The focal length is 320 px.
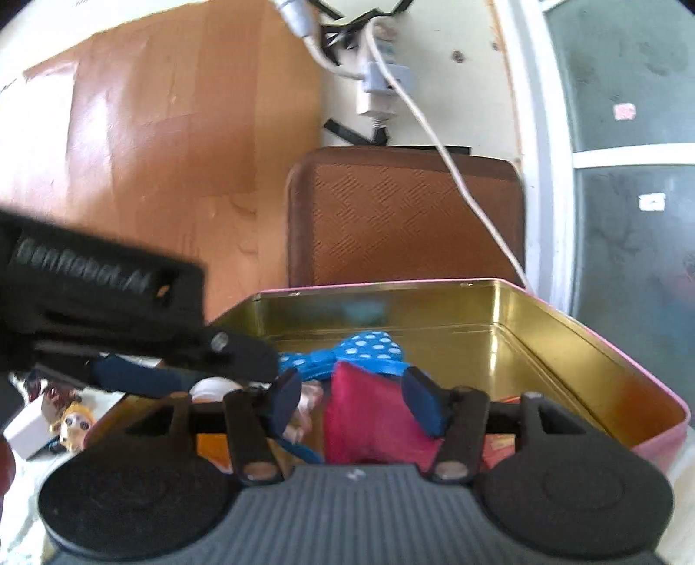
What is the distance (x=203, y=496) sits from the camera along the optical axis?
4.5 cm

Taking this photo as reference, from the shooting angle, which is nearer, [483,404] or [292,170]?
[483,404]

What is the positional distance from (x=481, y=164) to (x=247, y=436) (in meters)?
0.48

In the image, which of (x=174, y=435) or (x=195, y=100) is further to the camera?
(x=195, y=100)

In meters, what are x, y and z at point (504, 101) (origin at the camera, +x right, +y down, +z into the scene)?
(0.255, -0.338, 0.437)

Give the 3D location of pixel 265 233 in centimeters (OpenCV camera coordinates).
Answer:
(-12.3, -8.8, 42.1)

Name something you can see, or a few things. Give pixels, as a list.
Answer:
- white box [26,430]

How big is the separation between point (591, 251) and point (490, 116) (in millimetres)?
271

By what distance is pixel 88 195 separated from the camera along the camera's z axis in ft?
1.11

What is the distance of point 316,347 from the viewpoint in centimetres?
37.2

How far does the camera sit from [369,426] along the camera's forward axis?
0.16 metres

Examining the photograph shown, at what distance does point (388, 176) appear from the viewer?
0.41m

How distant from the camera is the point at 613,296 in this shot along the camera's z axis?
1.085ft

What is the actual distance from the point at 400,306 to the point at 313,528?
13.72 inches

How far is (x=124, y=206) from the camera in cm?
35.8

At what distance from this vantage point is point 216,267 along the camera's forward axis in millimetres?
420

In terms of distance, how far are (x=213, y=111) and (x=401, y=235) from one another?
1.028 ft
